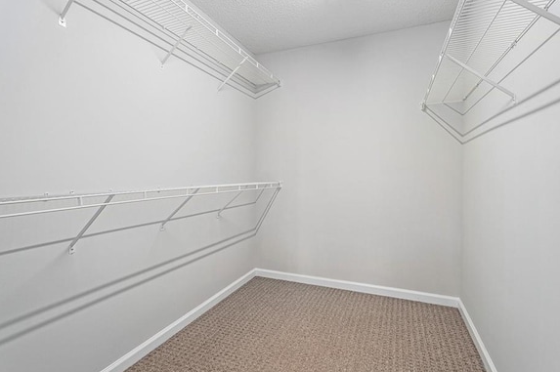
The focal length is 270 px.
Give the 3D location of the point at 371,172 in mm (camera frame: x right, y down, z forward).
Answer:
(857, -128, 2561)

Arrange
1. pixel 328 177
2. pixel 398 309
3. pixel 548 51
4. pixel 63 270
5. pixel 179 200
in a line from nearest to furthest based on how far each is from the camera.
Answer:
pixel 548 51 < pixel 63 270 < pixel 179 200 < pixel 398 309 < pixel 328 177

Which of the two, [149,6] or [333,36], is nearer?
[149,6]

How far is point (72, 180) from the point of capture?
4.26 ft

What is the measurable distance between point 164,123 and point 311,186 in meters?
1.52

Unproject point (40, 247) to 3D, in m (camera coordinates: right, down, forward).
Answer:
(-1.03, 0.27, 1.19)

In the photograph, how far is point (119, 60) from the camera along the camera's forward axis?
151cm

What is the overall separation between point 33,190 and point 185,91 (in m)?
1.14

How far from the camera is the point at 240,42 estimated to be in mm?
2708

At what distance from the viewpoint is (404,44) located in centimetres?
242

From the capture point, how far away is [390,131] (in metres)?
2.49

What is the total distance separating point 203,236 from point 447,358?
5.98ft

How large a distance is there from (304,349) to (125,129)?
5.69 ft

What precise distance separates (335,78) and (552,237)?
2.14 metres

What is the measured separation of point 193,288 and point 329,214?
55.6 inches

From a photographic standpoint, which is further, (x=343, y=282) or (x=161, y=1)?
(x=343, y=282)

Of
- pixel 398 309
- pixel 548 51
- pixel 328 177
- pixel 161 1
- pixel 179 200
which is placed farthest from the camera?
pixel 328 177

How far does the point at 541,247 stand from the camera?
1.01 metres

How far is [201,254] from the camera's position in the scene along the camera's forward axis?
2.18 m

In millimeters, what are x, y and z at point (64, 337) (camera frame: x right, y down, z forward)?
(-997, 700, 1276)

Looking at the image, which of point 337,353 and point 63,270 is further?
point 337,353

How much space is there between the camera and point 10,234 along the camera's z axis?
3.60 feet

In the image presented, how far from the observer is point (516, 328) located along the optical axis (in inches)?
47.5
